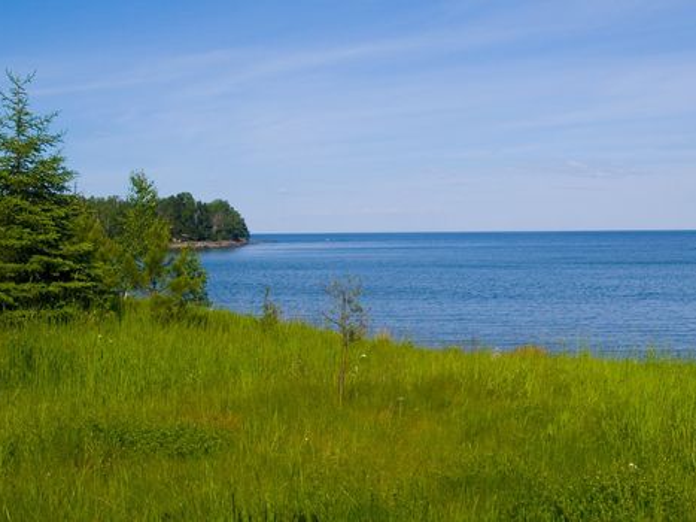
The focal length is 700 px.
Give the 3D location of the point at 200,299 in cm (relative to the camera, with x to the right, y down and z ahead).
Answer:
(-331, 86, 1604)

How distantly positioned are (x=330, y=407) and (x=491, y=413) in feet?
6.06

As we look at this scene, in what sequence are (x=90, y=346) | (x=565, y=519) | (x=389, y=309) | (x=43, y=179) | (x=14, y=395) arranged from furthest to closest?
1. (x=389, y=309)
2. (x=43, y=179)
3. (x=90, y=346)
4. (x=14, y=395)
5. (x=565, y=519)

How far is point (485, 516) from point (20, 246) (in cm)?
1148

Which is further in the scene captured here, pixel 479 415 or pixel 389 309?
pixel 389 309

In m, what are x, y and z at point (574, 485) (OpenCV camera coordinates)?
(1.77, 1.76, 5.39)

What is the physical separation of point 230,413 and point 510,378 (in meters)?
4.07

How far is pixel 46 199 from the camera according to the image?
14.5m

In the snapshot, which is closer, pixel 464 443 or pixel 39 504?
pixel 39 504

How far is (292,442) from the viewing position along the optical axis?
676cm

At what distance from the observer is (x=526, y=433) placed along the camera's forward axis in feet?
23.7

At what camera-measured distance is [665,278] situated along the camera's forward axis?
242 ft

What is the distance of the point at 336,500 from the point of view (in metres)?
5.02

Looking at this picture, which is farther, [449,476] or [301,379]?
[301,379]

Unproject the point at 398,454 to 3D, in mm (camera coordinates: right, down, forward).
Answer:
(473, 1792, 6495)

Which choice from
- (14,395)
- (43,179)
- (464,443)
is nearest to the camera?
(464,443)

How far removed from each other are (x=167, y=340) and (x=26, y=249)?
421 centimetres

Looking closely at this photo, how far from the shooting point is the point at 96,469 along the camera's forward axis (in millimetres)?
6046

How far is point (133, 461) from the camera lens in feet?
21.0

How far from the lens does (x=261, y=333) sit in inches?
553

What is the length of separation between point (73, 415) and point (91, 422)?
62 cm

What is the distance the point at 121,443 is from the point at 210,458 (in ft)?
3.39

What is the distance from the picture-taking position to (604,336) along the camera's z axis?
30642 millimetres
